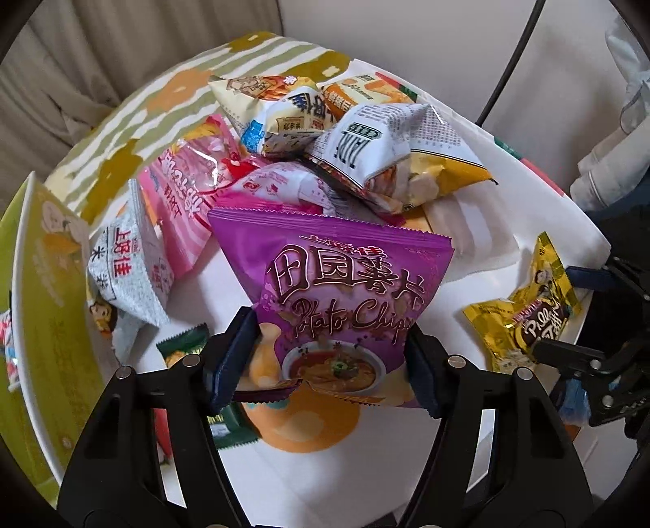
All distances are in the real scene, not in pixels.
> Based on this photo, what's the distance between the spot at pixel (255, 159) and the spot at pixel (433, 228)? Answer in a sentence.
In the real scene, the spot at pixel (255, 159) and the spot at pixel (433, 228) are separated by 6.4 in, point to point.
> Based on this photo, what's the distance between the spot at pixel (404, 297) and the spot at pixel (232, 215)? Answer in a sentence.
In the real scene, the spot at pixel (404, 297) and the spot at pixel (232, 215) are separated by 2.8 in, point to point.
> Based on this photo, what's the distance between the spot at pixel (463, 162) and the spot at pixel (124, 180)? Answer in a sentence.
In the real scene, the spot at pixel (463, 162) and the spot at pixel (124, 180) are separated by 29.8 in, point to point.
> How far back from the lens is the spot at pixel (503, 378)? Answer in a sentence.
The camera sees the spot at pixel (503, 378) at a depth of 2.4 in.
> depth from camera for the spot at pixel (463, 162)
Answer in a sentence.
The spot at pixel (463, 162) is at a depth of 5.7 in.
